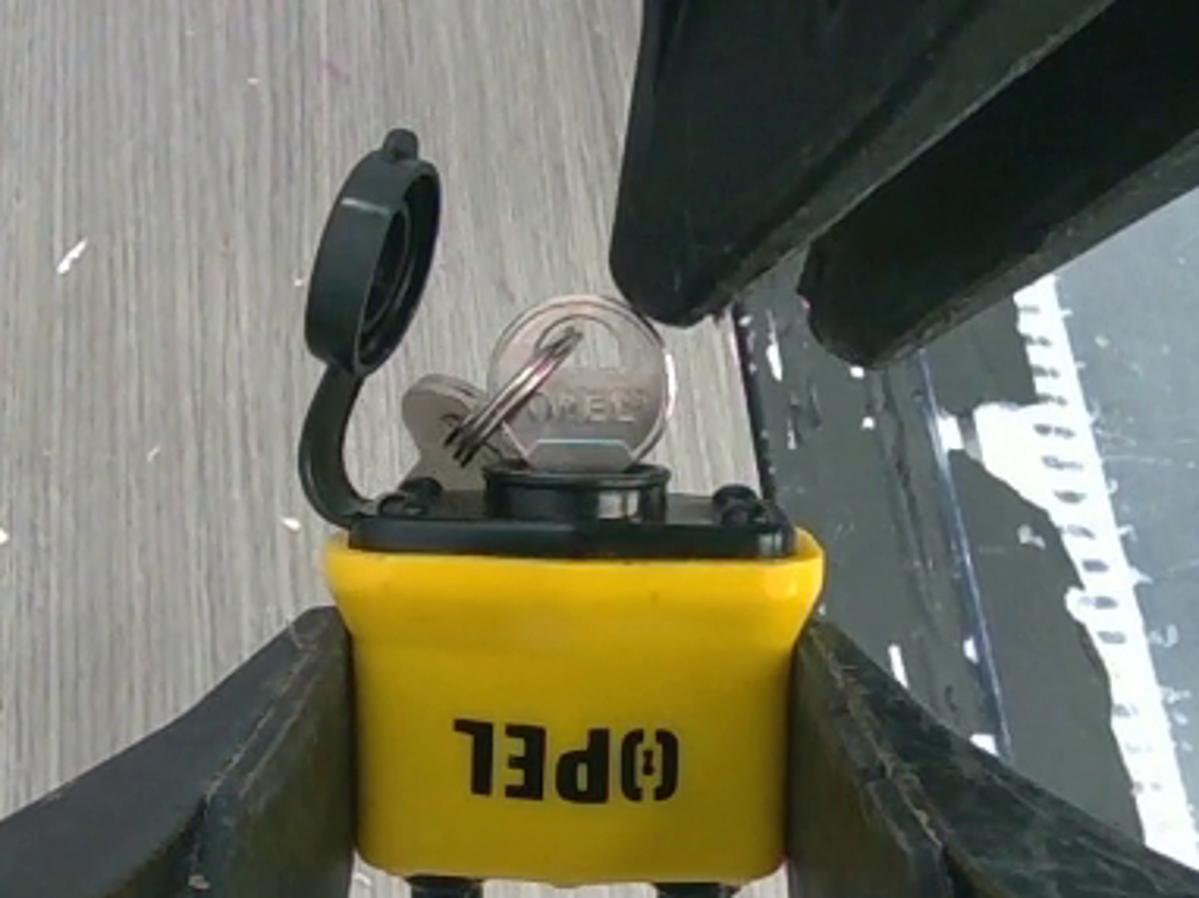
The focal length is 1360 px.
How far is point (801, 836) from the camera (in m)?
0.123
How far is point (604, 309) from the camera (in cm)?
13.7
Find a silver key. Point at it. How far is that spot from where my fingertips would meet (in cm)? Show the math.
Where the fingertips would meet: at (557, 645), depth ≈ 14.9 cm
Silver key: at (591, 419), depth ≈ 13.8 cm
Forward = object depth - fingertip depth = 13.8 - 14.9 = -1.1 cm
Right of the fingertips ≈ 0.4 cm
Down from the fingertips ≈ -2.4 cm
Total distance = √(forward² + right² + down²) = √((-1.1)² + 0.4² + (-2.4)²) = 2.7 cm
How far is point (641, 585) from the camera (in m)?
0.127
